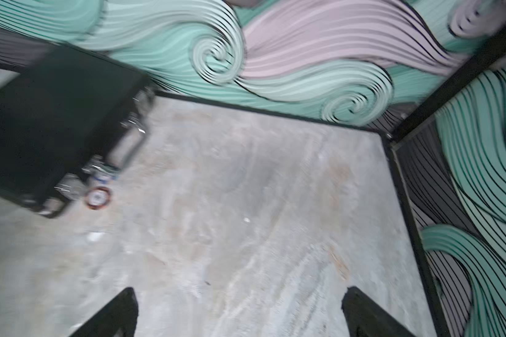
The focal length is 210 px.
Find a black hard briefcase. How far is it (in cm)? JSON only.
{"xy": [32, 128], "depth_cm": 32.9}
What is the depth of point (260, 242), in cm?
36.6
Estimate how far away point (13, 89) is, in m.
0.359
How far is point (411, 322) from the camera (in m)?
0.343
